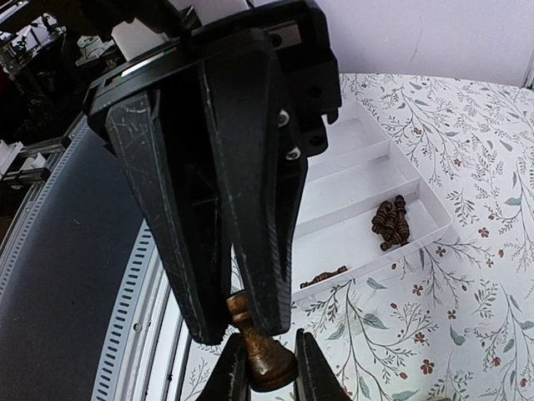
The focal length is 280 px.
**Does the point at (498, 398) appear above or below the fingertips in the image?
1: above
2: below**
2

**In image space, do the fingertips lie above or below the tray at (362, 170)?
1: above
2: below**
2

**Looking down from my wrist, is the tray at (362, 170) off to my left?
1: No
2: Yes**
1

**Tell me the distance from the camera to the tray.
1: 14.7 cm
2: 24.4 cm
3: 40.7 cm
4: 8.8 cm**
3

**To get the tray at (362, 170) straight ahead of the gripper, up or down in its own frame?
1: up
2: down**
2

